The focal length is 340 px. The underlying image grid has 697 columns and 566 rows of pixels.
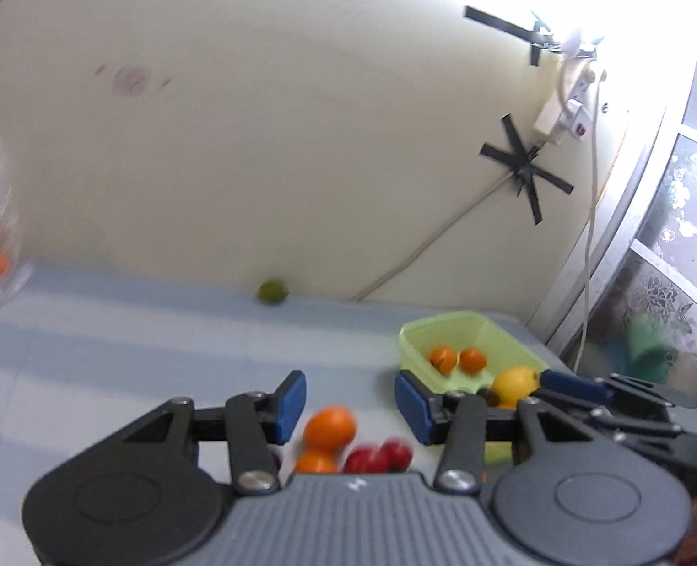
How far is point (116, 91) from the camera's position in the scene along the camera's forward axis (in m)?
0.236

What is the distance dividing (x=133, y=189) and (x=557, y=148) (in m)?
0.578

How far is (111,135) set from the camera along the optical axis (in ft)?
0.845

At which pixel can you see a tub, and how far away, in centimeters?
[473,336], 40.6 centimeters

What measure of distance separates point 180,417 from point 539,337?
72.4cm

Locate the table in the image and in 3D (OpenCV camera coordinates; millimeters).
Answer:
(119,350), at (-195, 55, 238)

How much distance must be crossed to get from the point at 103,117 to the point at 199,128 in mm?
107

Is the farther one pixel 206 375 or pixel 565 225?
pixel 565 225

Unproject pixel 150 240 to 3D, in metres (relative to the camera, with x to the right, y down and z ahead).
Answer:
(-0.220, -0.049, 0.332)

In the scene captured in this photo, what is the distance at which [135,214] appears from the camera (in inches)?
12.25

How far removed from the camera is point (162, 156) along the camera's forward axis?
291mm

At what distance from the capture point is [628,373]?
478mm

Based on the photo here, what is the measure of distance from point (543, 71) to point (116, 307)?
60.0 cm

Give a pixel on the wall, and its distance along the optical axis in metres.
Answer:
(257, 143), 0.320 metres

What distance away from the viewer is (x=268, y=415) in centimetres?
9.7

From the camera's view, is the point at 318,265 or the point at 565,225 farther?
the point at 565,225

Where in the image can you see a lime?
(272, 291)

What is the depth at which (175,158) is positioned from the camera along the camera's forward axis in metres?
0.298

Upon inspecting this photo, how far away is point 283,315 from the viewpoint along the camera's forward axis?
0.375 metres

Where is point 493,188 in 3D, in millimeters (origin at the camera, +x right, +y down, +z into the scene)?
(204, -135, 440)

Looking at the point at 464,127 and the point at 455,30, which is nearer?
the point at 455,30
